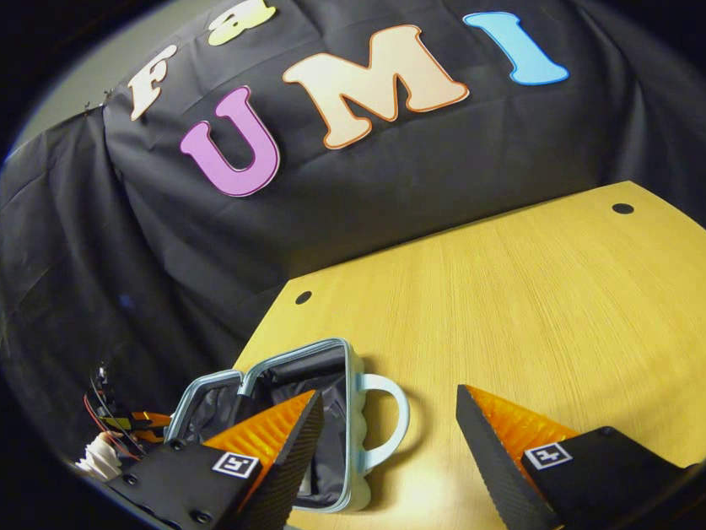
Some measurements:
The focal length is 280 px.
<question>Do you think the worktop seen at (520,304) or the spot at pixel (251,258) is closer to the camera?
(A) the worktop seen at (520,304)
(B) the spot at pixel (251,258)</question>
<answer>A</answer>
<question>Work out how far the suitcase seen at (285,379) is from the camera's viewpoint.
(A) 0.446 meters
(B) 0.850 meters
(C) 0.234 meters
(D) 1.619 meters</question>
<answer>A</answer>
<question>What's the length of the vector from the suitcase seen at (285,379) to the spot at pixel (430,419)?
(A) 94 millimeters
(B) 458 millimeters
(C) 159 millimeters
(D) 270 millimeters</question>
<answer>D</answer>
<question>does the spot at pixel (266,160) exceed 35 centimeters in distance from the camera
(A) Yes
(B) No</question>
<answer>A</answer>
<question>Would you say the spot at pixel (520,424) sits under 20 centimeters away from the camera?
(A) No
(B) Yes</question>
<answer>B</answer>
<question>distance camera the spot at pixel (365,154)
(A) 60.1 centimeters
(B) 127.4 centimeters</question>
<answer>A</answer>
